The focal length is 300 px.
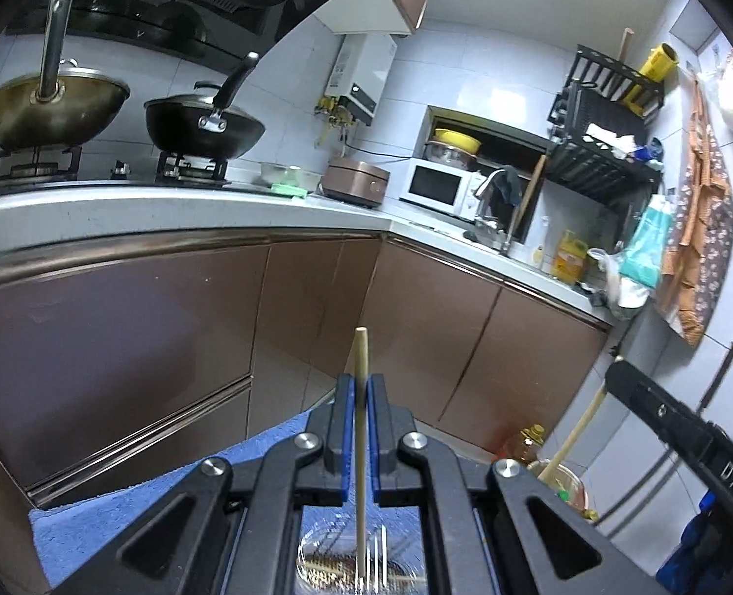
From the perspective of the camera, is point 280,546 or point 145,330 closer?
point 280,546

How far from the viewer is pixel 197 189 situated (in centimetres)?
41.8

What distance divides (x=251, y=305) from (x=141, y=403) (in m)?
0.284

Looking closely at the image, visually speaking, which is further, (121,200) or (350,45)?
(350,45)

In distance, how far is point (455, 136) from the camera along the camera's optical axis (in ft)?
4.593

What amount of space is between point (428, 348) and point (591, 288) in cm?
66.0

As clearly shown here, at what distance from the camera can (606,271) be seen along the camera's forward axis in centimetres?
74.8

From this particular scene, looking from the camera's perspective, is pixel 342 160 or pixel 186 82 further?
pixel 342 160

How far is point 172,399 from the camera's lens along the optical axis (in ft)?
1.398

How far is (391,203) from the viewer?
1.603 meters

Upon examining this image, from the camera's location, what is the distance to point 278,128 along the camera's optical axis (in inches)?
42.94

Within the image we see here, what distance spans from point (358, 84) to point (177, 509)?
157.2 centimetres

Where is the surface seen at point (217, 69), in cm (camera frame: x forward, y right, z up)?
(68.7, -48.6, 75.7)

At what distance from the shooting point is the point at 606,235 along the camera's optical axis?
1072 mm

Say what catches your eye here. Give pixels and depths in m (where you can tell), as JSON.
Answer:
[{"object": "blue towel", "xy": [96, 517]}, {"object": "clear utensil cup", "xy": [360, 579]}, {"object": "wooden pole", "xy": [576, 429]}, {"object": "white counter", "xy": [120, 208], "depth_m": 0.244}, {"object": "wooden chopstick", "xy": [361, 458]}]

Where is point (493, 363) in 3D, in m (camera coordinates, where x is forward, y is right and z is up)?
(0.997, 0.456, -0.234)

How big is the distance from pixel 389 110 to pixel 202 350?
1604 mm

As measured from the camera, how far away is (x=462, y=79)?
1.297 m
